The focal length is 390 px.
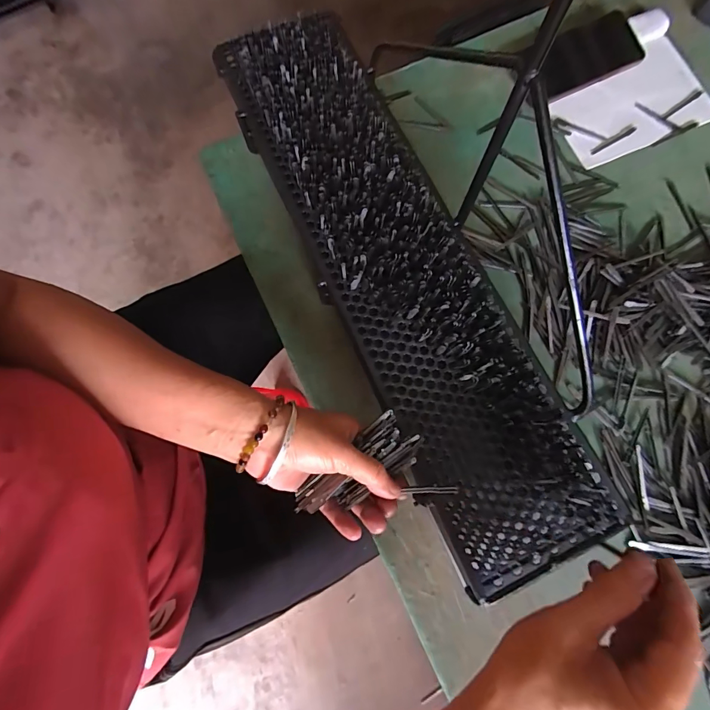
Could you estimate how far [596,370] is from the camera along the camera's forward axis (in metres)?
0.413

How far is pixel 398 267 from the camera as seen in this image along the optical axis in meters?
0.346

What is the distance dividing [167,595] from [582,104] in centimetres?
70.8

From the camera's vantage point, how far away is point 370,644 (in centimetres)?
90.7

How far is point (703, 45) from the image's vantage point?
502 mm

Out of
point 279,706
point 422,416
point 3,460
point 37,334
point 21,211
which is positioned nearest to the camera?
point 3,460

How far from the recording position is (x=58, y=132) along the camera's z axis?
1216 mm

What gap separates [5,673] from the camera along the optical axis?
17.3cm

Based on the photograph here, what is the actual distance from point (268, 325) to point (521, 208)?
1.222 feet

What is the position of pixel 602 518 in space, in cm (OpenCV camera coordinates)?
(19.8, 13.0, 31.3)

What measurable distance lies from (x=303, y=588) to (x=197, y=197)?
103.7 cm

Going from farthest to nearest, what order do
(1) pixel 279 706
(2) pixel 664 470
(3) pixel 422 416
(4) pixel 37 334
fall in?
(1) pixel 279 706
(2) pixel 664 470
(3) pixel 422 416
(4) pixel 37 334

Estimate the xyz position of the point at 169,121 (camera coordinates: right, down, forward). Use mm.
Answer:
(-566, -715, 1173)

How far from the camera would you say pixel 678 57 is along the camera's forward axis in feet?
1.635

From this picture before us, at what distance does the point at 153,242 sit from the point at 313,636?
1.100 meters

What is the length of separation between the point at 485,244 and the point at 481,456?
23.7 cm

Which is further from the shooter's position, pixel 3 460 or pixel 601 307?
pixel 601 307

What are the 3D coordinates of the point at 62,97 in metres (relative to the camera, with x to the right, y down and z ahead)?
(-0.943, -0.833, 1.241)

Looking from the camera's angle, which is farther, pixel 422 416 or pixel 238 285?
pixel 238 285

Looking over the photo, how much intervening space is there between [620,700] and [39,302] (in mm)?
419

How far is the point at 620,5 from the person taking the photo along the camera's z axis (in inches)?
20.45

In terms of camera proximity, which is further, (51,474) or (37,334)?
(37,334)

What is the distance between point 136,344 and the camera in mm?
292
